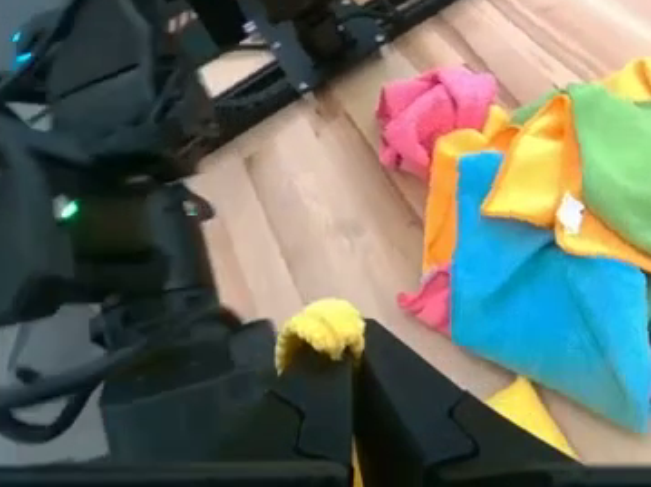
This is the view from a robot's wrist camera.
<question>From this vantage point, how far off is point (73, 277)?
[a] 15.0 in
[b] 8.6 in</question>
<answer>b</answer>
<question>What's the as-the-crow-flies distance from point (75, 60) to point (73, 277)?
[a] 7.9 in
[b] 5.0 in
[c] 12.5 in</question>
<answer>b</answer>
<question>What distance separates point (46, 156) from the camera?
[a] 15.0 in
[b] 8.4 in</question>
<answer>b</answer>
<question>Distance of point (327, 40) from the lens?
[a] 41.6 in
[b] 62.3 in
[c] 27.7 in
[d] 93.3 in</question>
<answer>c</answer>
<question>Need to know how much deeper point (352, 57) is than point (492, 205).
[a] 15.2 in
[b] 22.8 in
[c] 10.1 in
[d] 34.2 in</question>
<answer>c</answer>
